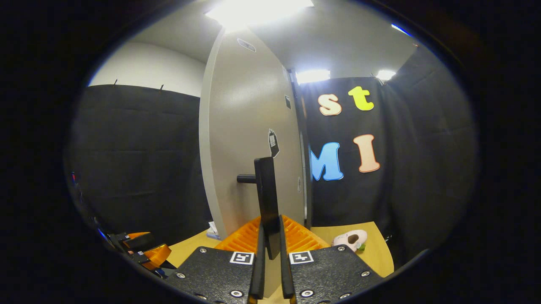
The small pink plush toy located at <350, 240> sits 17.2 inches from the camera.
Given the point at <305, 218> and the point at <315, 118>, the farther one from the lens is the point at <315, 118>.
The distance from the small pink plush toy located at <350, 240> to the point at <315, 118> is 35.6 inches.
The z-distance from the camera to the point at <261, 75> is 8.3 inches.
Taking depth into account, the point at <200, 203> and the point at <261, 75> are 47.3 inches apart.
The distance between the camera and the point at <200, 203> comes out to 39.9 inches.
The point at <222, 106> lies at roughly 5.0 inches from the camera.
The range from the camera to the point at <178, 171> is 35.1 inches.
